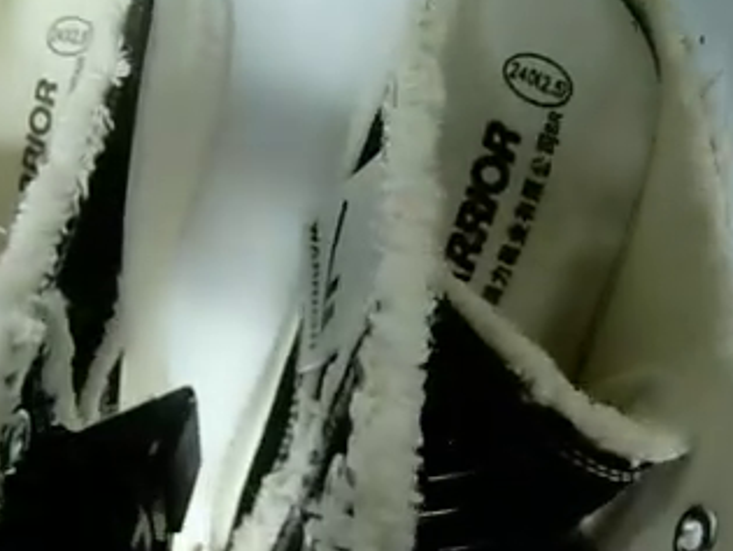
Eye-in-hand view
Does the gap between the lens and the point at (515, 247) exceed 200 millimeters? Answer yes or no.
No.
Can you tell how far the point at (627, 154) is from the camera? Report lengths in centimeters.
Looks like 10.7 centimeters.
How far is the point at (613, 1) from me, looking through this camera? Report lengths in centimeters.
I'd say 9.7 centimeters.
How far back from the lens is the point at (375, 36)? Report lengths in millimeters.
It's about 129 millimeters away.
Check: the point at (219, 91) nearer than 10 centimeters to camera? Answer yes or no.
No.
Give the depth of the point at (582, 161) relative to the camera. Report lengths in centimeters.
Looks like 10.9 centimeters.
